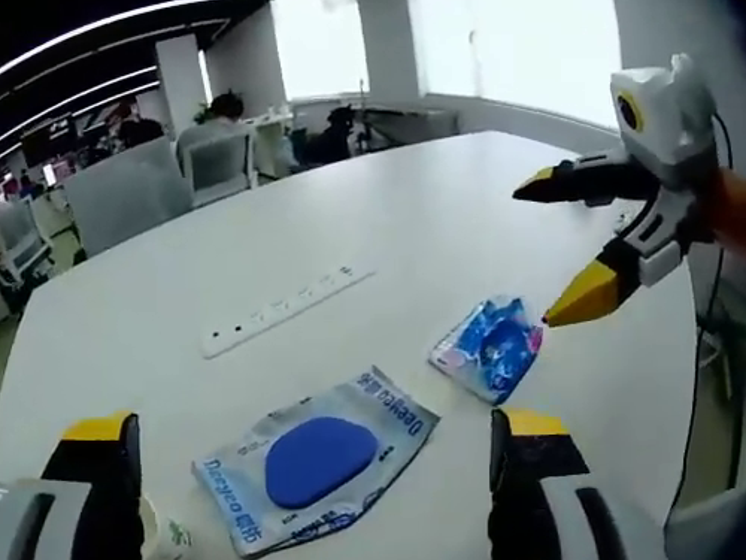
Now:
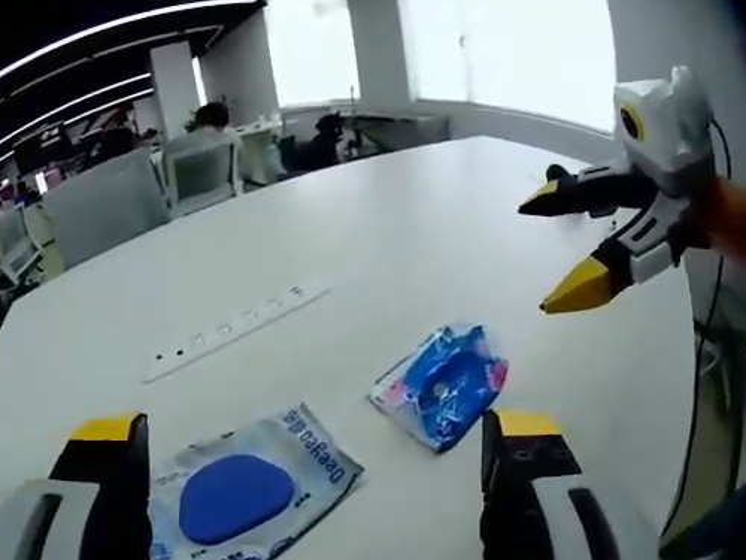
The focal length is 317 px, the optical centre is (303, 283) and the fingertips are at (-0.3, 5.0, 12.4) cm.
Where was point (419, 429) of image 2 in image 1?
[480, 384]
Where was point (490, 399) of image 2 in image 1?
[529, 362]
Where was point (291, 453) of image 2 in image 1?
[371, 411]
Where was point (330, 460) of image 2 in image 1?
[409, 414]
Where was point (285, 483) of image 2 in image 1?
[368, 439]
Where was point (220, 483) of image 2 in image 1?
[303, 446]
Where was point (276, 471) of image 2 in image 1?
[359, 429]
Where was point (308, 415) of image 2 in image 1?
[381, 377]
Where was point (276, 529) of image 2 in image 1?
[365, 483]
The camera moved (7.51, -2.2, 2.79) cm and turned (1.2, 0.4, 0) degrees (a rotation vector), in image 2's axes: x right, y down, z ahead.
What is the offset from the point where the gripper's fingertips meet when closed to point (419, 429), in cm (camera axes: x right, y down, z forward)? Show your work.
In image 1: (480, 384)
Lens distortion: too large to triangulate
Depth by eye: about 25.5 cm
Right of the camera: about 10.6 cm
Down from the camera: about 13.4 cm
From the fingertips = (right, down, depth) - fingertips = (10.6, 13.4, 25.5) - (-0.3, 5.0, 12.4) = (10.9, 8.4, 13.1) cm
Between the fingers? no
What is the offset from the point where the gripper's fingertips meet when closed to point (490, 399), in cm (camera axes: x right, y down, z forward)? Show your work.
In image 1: (529, 362)
Lens distortion: too large to triangulate
Depth by eye: about 26.9 cm
Right of the camera: about 19.1 cm
Down from the camera: about 11.9 cm
From the fingertips = (right, down, depth) - fingertips = (19.1, 11.9, 26.9) - (-0.3, 5.0, 12.4) = (19.4, 6.9, 14.5) cm
Between the fingers? no
